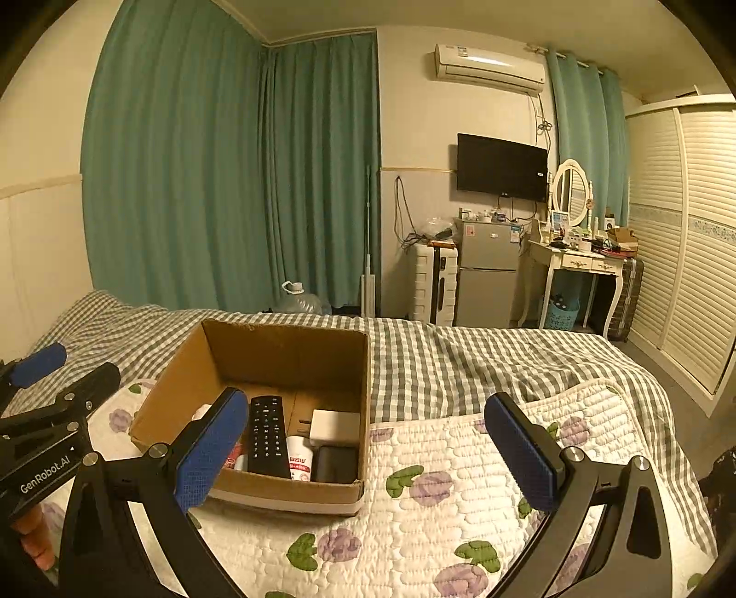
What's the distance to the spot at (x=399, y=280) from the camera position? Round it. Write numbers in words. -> two hundred twenty centimetres
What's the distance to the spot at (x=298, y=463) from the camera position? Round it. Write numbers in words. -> twenty-five centimetres
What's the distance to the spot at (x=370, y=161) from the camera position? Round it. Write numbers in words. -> one hundred ninety-three centimetres
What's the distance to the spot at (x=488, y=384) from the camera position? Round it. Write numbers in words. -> thirty-seven centimetres
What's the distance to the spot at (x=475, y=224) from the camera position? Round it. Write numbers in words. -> one hundred sixty centimetres
